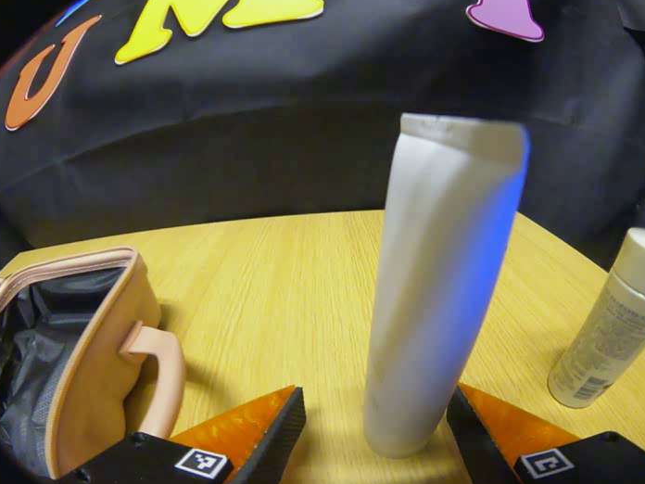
Input: How much farther from the camera is the wooden desk @ (275, 282) than the white squeeze tube @ (437, 282)? Use a full sentence.
Output: The distance from the camera to the wooden desk @ (275, 282) exceeds that to the white squeeze tube @ (437, 282) by 20.9 centimetres.
Input: Which of these two is further from the camera: point (327, 336), the white pump bottle @ (633, 286)? Use a full sentence.
Output: Between point (327, 336) and the white pump bottle @ (633, 286), the greater distance from the camera belongs to point (327, 336).
Input: If you stretched a string from the white pump bottle @ (633, 286) straight to the wooden desk @ (275, 282), how long would it be? Use a full sentence.
Output: The white pump bottle @ (633, 286) and the wooden desk @ (275, 282) sit about 26.5 centimetres from each other.
Input: Report the depth value at point (561, 222). Use a full sentence.
Output: In this image, the depth of point (561, 222) is roughly 42.9 centimetres.
Input: I'd like to know which is nearer the camera: point (165, 249) or point (463, 305). Use a full sentence.
Output: Of point (165, 249) and point (463, 305), the one in front from the camera's view is point (463, 305).
Input: From the camera's point of view, is point (631, 309) or point (271, 302) farther away? Use a full sentence.
Output: Of the pair point (271, 302) and point (631, 309), the one farther out is point (271, 302).
